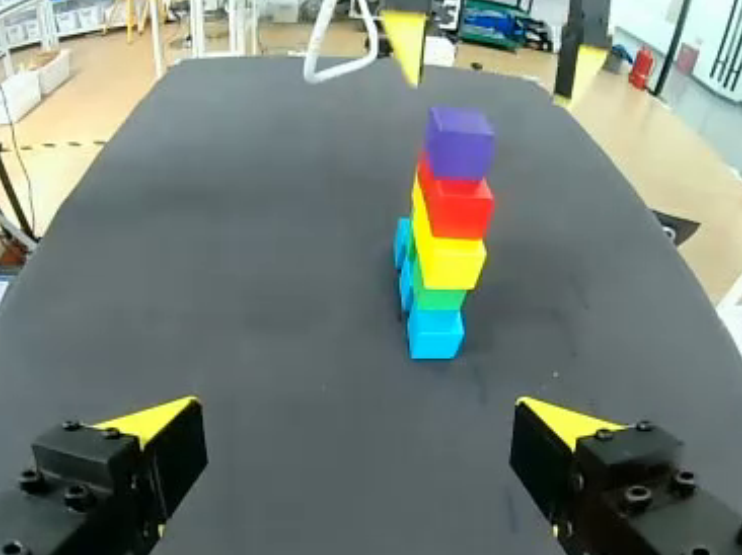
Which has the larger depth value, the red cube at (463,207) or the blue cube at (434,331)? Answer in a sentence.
Between the blue cube at (434,331) and the red cube at (463,207), the one that lies farther from the camera is the blue cube.

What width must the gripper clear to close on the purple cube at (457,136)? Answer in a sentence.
The purple cube at (457,136) has a width of 0.037 m.

